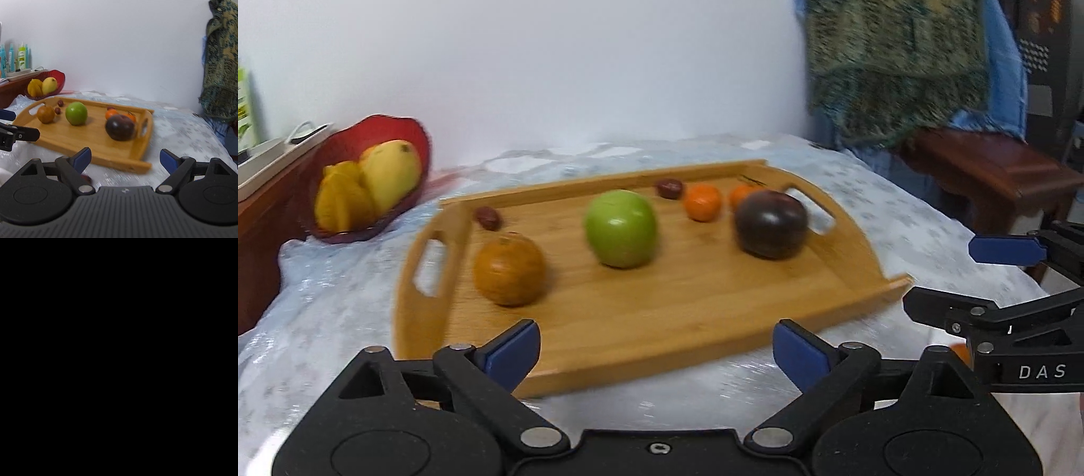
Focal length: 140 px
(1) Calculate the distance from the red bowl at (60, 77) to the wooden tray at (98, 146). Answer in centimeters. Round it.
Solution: 52
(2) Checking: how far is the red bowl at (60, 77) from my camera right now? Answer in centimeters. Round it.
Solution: 63
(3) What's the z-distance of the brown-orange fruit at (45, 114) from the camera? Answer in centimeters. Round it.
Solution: 32
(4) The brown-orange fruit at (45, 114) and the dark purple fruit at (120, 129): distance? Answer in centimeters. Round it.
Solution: 20
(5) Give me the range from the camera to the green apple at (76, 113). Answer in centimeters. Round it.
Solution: 32
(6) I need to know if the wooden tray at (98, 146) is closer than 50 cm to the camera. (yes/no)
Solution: yes
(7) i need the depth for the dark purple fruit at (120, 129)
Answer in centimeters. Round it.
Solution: 28
